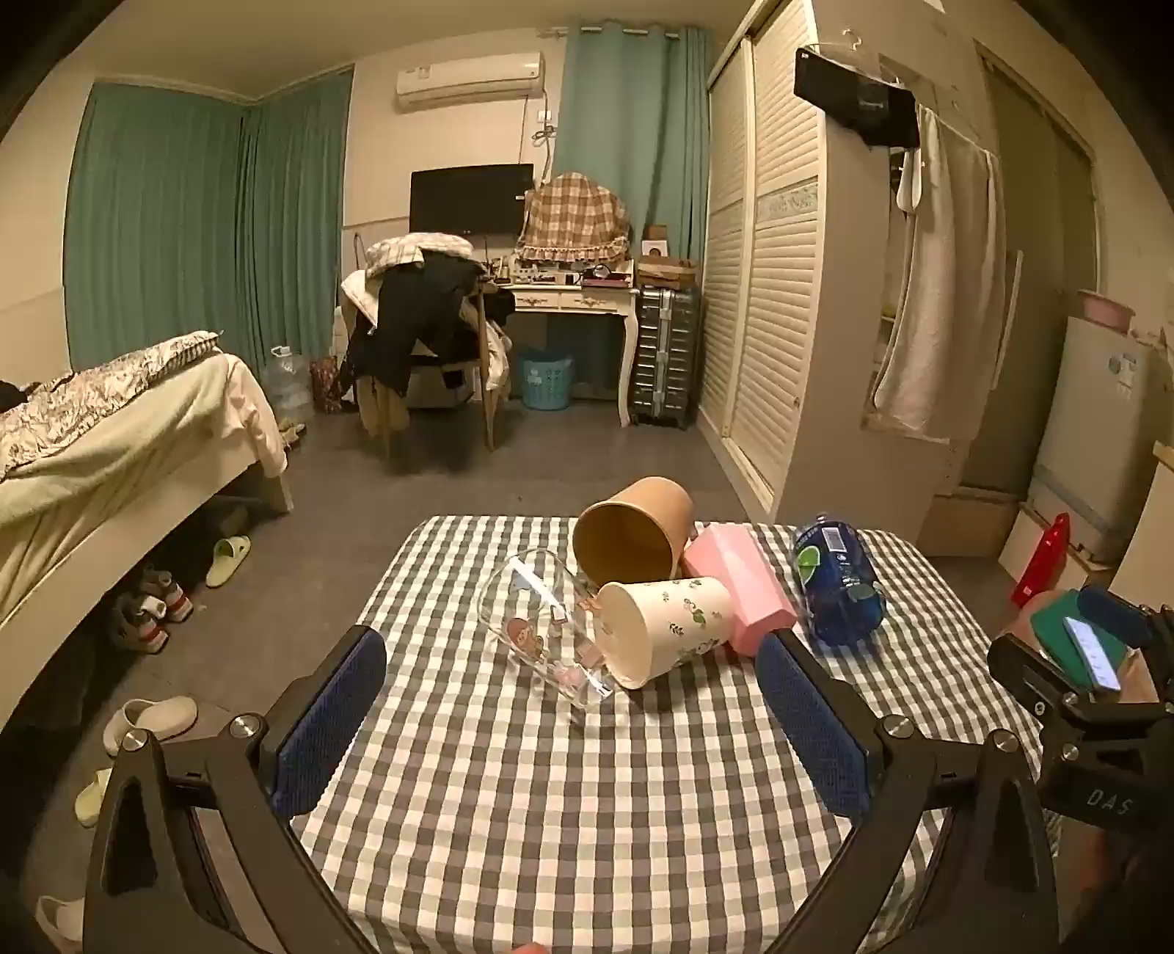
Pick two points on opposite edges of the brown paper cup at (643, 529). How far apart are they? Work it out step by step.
Physical size ≈ 9.8 cm
Edges: (573, 535), (692, 525)
Size in pixels = √((692 − 573)² + (535 − 525)²) = 119 px
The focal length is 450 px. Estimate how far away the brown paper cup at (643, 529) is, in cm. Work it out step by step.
Depth = focal length × physical size ÷ size in pixels = 450 × 9.8 ÷ 119 = 37.1 cm
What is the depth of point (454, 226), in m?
2.207
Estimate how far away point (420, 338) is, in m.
1.406
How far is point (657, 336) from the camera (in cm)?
208.0
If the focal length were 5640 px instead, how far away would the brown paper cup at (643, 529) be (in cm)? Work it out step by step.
Depth = focal length × physical size ÷ size in pixels = 5640 × 9.8 ÷ 119 = 464.5 cm
